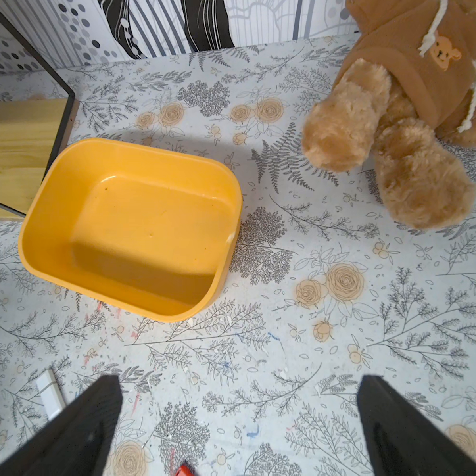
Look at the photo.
To line the gripper up with the teddy bear in its own frame, it must move 0.08 meters up.
Looking down the gripper's axis, the fingertips are behind the teddy bear by 0.23 meters.
